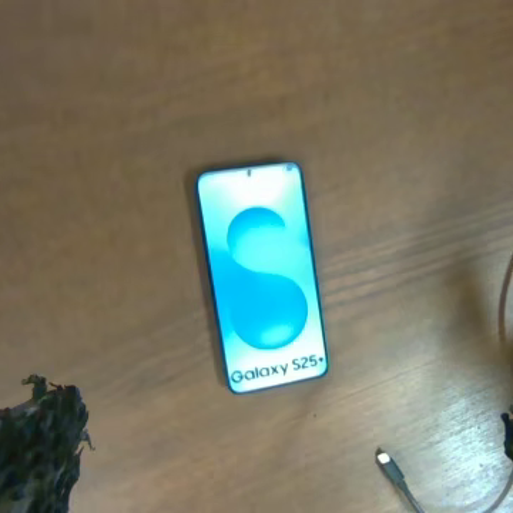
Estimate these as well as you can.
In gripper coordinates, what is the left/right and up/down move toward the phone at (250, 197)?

0.038 m left / 0.032 m down.

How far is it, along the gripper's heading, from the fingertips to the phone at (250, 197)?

0.236 m.

